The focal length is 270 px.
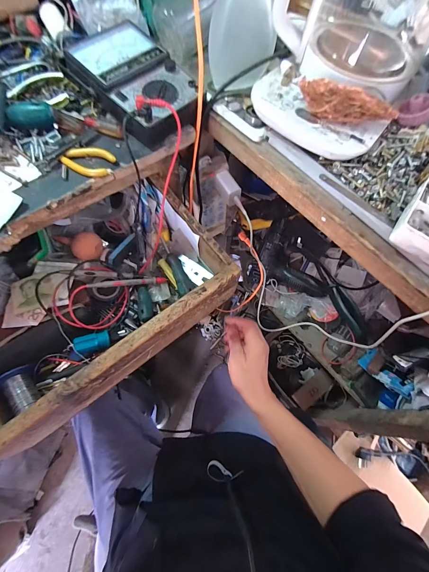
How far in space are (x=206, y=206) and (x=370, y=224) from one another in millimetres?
345

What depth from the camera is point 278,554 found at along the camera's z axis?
295mm

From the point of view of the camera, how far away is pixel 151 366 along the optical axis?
0.773 metres

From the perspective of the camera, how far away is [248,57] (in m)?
0.356

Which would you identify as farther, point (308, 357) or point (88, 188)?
point (308, 357)

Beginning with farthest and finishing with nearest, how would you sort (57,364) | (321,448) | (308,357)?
(308,357), (57,364), (321,448)

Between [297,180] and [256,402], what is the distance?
32.8 cm

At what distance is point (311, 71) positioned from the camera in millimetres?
354

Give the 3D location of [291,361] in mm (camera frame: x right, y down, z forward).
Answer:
(241, 235, 833)

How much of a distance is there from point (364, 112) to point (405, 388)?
0.504m

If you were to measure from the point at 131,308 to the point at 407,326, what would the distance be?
0.574m

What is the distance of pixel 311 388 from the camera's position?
2.570ft

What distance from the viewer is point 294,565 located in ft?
0.911

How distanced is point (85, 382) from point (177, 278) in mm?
204

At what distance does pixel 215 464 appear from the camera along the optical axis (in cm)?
38.1

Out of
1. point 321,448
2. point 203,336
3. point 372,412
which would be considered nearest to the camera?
point 321,448

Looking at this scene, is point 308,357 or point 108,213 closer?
point 108,213

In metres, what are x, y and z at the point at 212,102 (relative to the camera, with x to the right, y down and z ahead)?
(-0.003, -0.258, 0.376)

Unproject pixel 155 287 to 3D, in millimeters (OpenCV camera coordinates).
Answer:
(-105, 3, 471)

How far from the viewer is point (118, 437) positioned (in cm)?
50.3

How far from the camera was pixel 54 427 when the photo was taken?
0.392 m

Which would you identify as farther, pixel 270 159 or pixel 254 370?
pixel 254 370

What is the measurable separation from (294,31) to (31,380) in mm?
582
